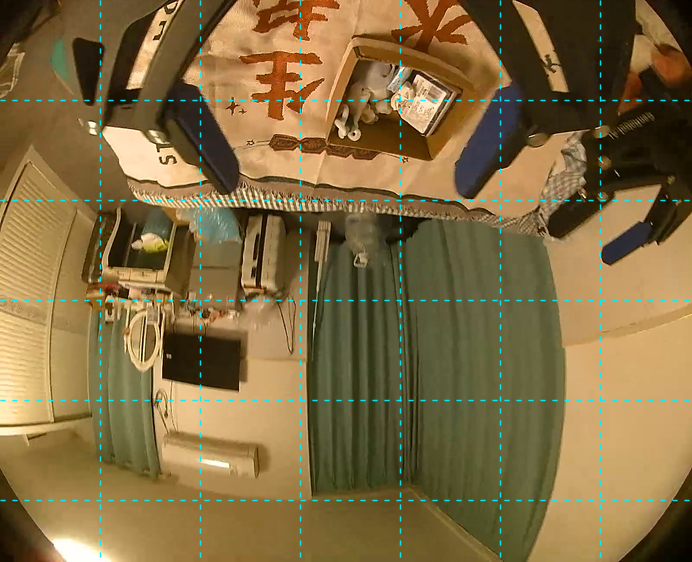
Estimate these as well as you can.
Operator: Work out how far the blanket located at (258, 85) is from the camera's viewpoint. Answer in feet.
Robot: 1.3 feet
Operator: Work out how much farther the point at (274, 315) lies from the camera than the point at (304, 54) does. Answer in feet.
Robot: 5.9 feet
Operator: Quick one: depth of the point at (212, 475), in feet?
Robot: 5.3 feet
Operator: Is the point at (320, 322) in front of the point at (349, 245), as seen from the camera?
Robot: No
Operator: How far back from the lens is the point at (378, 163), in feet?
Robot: 2.0 feet
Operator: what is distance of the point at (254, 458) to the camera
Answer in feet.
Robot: 5.4 feet
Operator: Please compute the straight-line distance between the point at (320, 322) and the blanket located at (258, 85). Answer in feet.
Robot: 6.7 feet
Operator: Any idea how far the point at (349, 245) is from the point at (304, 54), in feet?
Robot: 5.3 feet
